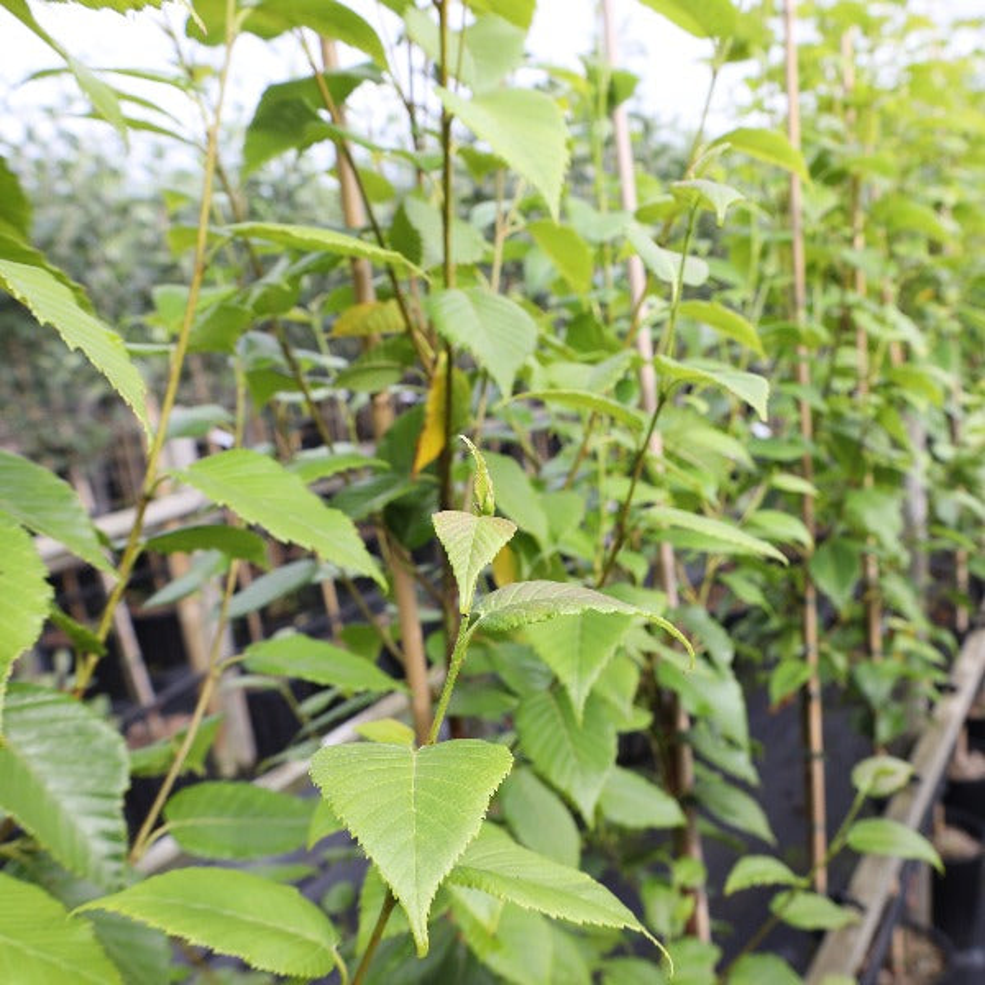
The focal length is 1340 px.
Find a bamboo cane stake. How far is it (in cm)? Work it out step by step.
Location: (380, 427)
Opposite edges: (325, 38), (424, 737)
Span in pixels = √((424 - 325)² + (737 - 38)²) = 706 px
Physical span ≈ 60.0 cm
Distance from the camera = focal length · physical span / span in pixels = 1340 · 60.0 / 706 = 113.9 cm
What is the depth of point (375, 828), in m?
0.638
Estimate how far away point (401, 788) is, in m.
0.659
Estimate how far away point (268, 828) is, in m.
1.031
